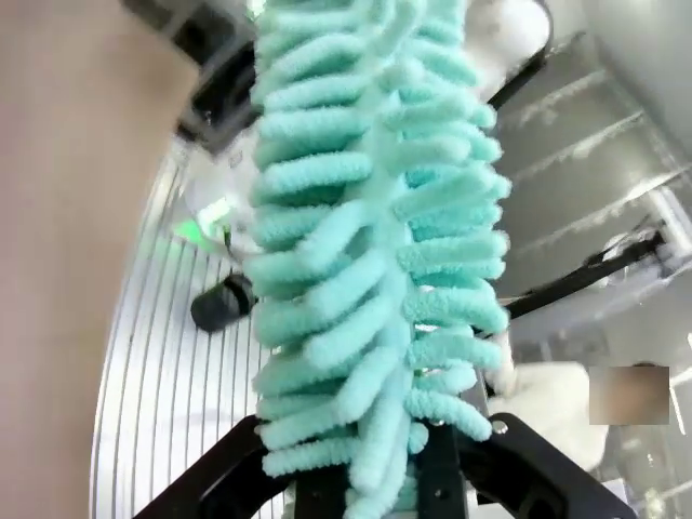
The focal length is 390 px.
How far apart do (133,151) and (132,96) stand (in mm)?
120

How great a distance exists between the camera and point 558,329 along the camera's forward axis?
2241mm

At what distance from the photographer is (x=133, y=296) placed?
0.58 meters

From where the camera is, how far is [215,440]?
59.2 cm

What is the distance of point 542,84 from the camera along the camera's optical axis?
109.65 inches

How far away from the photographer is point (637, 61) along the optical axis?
6.763 ft

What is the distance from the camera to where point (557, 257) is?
223.4 cm

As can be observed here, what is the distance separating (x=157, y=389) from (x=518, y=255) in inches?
92.78

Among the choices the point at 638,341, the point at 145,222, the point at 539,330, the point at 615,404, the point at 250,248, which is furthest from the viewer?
the point at 539,330

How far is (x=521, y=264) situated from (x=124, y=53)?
2407 mm

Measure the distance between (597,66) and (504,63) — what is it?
3061 millimetres

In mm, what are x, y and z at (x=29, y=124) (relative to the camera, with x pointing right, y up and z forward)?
(-413, 183, 367)

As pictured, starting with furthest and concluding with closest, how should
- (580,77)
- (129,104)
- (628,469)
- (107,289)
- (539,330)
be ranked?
(580,77)
(539,330)
(628,469)
(129,104)
(107,289)

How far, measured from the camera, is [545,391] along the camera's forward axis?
3.975ft

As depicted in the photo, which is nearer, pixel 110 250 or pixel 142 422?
pixel 110 250

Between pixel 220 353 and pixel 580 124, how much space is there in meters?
2.92

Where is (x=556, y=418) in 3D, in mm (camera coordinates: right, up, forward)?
(722, -527, 1138)

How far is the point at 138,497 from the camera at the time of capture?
43.5cm

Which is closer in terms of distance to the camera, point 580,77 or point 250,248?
point 250,248

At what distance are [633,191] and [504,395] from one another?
5.852 feet

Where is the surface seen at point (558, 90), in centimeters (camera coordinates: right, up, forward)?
(175.1, 144.1, 267.3)

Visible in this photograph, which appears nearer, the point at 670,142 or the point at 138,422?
the point at 138,422

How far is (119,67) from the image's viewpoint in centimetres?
53.3
